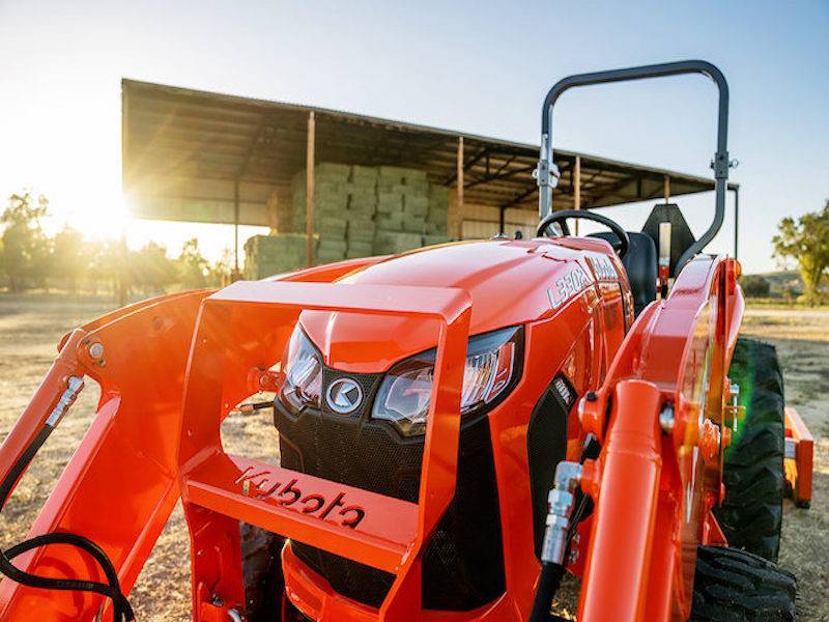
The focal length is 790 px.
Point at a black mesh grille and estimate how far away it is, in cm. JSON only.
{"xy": [399, 478], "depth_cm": 178.9}
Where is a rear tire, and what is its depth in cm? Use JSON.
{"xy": [754, 453], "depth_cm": 312.5}
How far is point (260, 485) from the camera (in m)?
1.880
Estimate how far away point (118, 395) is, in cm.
227.6
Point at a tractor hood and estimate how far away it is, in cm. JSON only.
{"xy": [457, 266], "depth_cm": 210.8}
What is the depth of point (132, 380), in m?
2.316
